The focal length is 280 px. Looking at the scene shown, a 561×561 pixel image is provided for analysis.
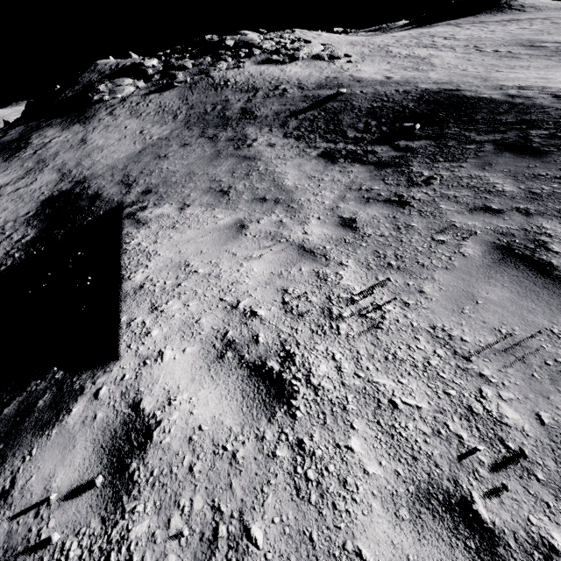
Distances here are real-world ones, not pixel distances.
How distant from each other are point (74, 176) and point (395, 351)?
504 inches

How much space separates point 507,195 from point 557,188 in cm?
66

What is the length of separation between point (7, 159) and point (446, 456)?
18.4m

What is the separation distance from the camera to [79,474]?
5.88ft

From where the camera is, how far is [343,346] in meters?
2.48

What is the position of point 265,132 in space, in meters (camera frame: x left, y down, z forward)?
(0.58, -5.57, 10.58)

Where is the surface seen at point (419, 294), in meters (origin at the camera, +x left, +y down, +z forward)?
(-1.50, 0.15, 3.02)

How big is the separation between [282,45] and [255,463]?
86.1 feet

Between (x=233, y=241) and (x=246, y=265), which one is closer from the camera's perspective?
(x=246, y=265)

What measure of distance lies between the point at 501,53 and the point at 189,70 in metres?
20.2

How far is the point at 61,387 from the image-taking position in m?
2.50

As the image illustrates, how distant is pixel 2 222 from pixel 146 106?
10993 mm

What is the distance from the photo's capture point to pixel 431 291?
3.01 metres

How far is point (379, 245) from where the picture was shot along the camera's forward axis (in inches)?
156

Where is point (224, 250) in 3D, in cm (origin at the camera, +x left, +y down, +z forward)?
(85, -46, 431)

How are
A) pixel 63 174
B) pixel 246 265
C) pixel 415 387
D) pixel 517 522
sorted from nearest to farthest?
pixel 517 522 < pixel 415 387 < pixel 246 265 < pixel 63 174

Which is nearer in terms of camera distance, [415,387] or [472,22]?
[415,387]

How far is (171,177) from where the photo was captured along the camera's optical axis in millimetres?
8820

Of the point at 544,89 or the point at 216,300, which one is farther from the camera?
the point at 544,89

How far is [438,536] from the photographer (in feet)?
4.59

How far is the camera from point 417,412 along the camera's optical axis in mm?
1943

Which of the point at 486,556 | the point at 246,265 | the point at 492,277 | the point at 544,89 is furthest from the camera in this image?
the point at 544,89

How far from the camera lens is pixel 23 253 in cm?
752
